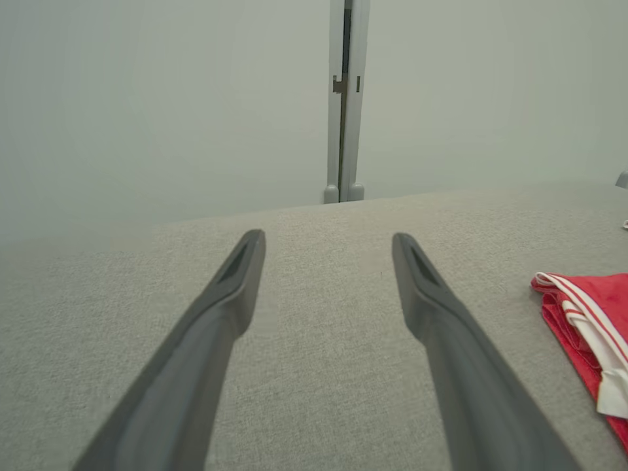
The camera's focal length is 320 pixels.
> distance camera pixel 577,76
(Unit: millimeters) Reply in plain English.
The range from the camera to pixel 577,76 is 847 mm.
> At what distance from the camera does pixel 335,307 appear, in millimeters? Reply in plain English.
Seen from the camera, pixel 335,307 lies at a depth of 263 mm.
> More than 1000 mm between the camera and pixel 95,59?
No.
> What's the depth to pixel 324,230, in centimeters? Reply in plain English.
Measured from the camera, pixel 324,230 is 37 cm away.
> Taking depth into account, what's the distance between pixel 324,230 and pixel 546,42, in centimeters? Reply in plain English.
The 3D distance between pixel 324,230 and pixel 546,42 comes to 87 cm.
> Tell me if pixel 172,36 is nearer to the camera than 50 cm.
No.
